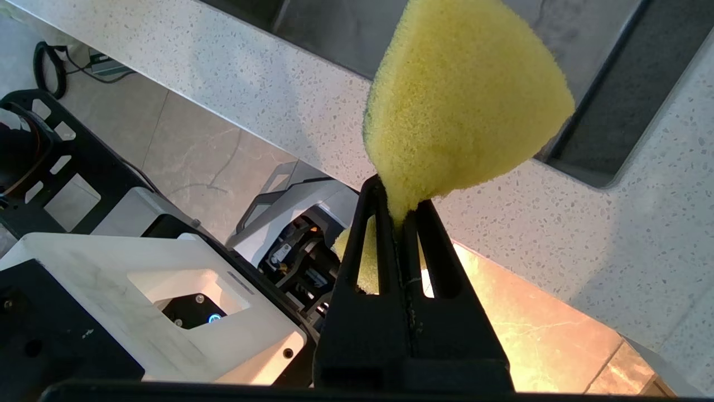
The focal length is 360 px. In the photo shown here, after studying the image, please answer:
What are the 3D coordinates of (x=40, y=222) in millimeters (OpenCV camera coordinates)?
(-402, 25, 449)

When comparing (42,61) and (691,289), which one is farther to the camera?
(42,61)

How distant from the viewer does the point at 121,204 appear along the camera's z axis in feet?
1.468

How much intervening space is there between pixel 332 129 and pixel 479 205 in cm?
15.8

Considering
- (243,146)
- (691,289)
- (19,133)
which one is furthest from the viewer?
(243,146)

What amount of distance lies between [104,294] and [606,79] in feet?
1.806

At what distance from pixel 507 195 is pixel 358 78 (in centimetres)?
17.6

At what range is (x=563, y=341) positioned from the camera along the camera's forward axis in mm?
1076

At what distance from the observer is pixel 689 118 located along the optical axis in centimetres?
28.6

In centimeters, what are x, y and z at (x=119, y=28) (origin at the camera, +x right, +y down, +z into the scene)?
(-27.8, -20.1, 41.3)

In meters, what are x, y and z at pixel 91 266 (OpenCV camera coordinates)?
(-0.171, 0.040, 0.228)

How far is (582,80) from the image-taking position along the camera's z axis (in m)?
0.467

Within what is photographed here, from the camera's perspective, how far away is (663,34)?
1.174 ft

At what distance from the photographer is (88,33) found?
42.5 cm

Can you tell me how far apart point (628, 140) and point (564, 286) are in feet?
0.480

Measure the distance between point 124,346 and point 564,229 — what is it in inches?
13.18

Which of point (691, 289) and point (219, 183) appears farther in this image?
point (219, 183)

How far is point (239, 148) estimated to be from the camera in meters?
1.296

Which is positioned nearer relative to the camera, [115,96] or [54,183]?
[54,183]

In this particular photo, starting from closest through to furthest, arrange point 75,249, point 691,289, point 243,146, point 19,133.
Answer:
point 75,249
point 691,289
point 19,133
point 243,146

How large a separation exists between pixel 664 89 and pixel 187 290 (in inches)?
18.94

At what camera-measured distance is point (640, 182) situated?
0.977ft

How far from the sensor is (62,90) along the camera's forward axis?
4.690ft
